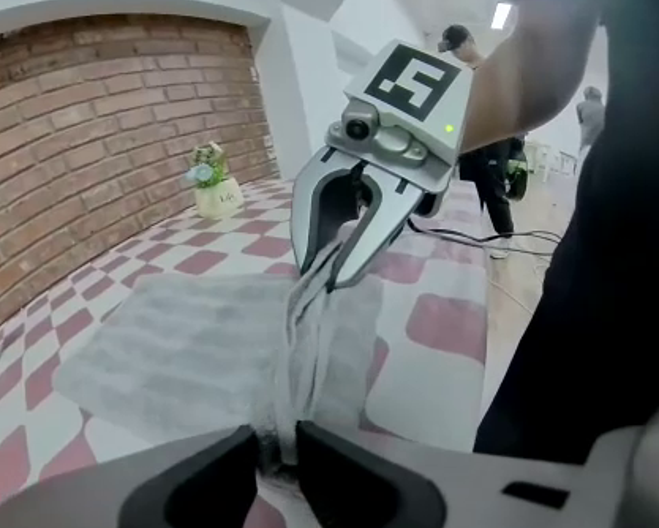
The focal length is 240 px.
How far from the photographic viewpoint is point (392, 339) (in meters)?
0.184

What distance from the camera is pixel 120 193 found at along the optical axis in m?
0.516

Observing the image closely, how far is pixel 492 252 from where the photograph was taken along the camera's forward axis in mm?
299

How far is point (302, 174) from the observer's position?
0.203m

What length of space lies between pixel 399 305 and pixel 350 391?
10.0cm

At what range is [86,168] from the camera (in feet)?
1.372

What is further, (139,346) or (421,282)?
(421,282)

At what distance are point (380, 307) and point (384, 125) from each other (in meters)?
0.150

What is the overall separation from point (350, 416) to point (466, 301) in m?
0.155

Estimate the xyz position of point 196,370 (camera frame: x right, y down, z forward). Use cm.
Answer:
(-9.2, 7.5, 13.9)

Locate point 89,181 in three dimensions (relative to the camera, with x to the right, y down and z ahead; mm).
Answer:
(-611, -257, 431)

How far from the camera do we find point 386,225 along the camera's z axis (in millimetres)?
179

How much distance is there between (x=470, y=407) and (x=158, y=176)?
869mm

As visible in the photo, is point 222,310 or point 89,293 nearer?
point 222,310

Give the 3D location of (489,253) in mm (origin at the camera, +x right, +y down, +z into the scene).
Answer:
(205, -18, 295)

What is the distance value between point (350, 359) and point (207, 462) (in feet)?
0.384

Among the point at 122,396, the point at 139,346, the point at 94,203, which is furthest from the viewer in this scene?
the point at 94,203

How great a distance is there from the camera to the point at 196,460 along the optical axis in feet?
0.176

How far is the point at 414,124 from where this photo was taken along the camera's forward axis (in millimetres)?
158

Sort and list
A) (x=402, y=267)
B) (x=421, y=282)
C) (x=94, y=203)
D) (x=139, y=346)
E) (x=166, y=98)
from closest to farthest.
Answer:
(x=139, y=346) → (x=421, y=282) → (x=402, y=267) → (x=94, y=203) → (x=166, y=98)

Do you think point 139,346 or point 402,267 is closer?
point 139,346

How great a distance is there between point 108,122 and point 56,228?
0.330 m

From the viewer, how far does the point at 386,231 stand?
179 millimetres
